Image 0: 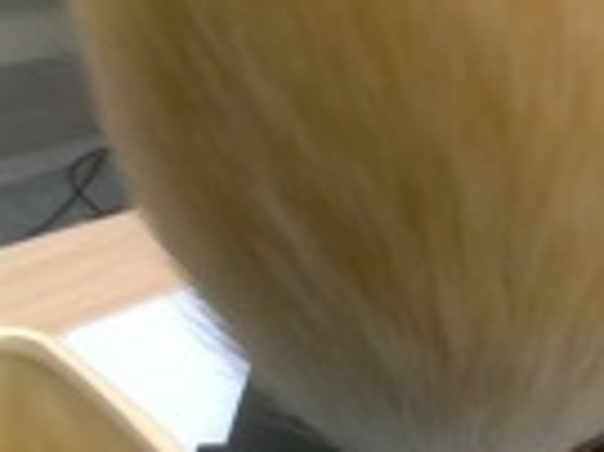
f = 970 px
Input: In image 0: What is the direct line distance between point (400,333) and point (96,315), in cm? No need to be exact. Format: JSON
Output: {"value_cm": 44}
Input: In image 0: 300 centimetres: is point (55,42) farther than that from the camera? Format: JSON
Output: {"value": false}
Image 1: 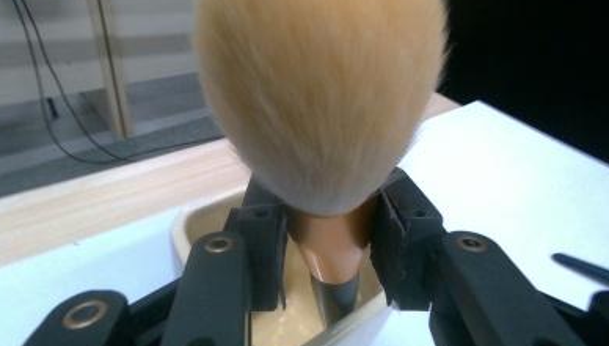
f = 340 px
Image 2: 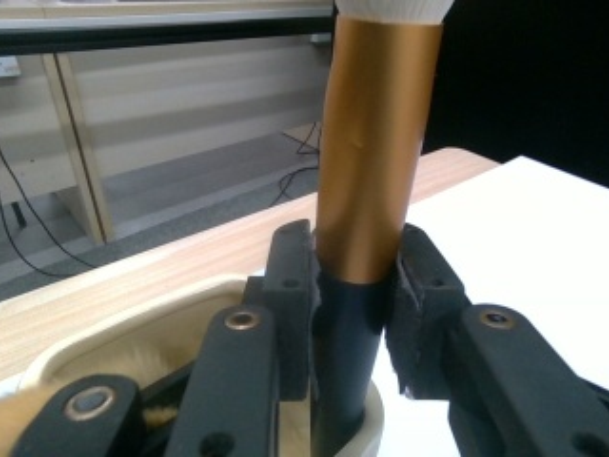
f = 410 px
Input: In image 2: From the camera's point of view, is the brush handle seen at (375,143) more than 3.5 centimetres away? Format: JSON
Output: {"value": true}
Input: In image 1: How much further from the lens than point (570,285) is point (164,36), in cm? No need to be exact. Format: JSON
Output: {"value_cm": 96}
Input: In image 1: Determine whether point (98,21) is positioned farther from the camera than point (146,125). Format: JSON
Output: {"value": false}
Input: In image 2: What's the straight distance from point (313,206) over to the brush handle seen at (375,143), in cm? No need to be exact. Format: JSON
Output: {"value_cm": 37}
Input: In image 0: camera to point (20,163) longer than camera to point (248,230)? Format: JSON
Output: {"value": true}
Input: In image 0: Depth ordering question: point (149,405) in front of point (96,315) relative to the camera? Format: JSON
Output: {"value": true}
